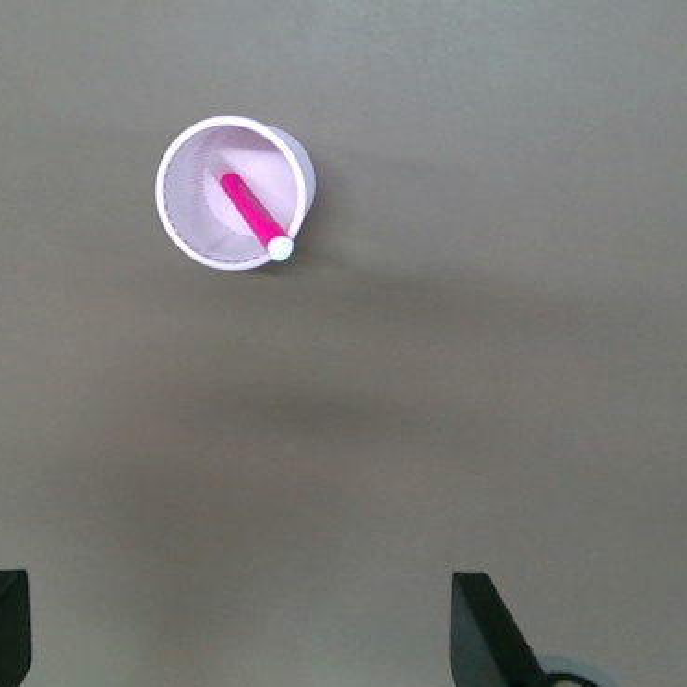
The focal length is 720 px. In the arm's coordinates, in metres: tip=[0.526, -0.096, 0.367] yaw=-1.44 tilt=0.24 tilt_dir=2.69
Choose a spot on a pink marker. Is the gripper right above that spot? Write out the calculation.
Pink marker: pixel (272, 237)
Going straight down, the gripper lands at: (342, 257)
Gap right in the image ≈ -0.034 m
Gap up in the image ≈ 0.034 m
Image right, in the arm's axes = (cos(yaw), sin(yaw)) = (cos(-1.44), sin(-1.44)) = (0.130, -0.991)
Image up, in the arm's axes = (-sin(yaw), cos(yaw)) = (0.991, 0.130)
Move = gap right * image right + gap up * image up = -0.034 * (0.130, -0.991) + 0.034 * (0.991, 0.130) = (0.029, 0.038) m
New position = tip + move = (0.526, -0.096) + (0.029, 0.038) = (0.555, -0.058) m
Length of the move = sqrt(0.029^2 + 0.038^2) = 0.048 m
Lined up (within 0.02 m)? 0.048 >= 0.02, so no
